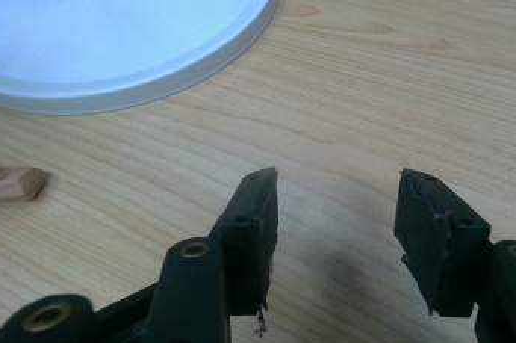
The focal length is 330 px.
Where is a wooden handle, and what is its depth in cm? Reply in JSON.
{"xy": [13, 183], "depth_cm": 13.4}
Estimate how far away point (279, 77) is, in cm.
18.1
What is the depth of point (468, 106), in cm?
17.0
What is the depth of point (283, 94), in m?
0.175
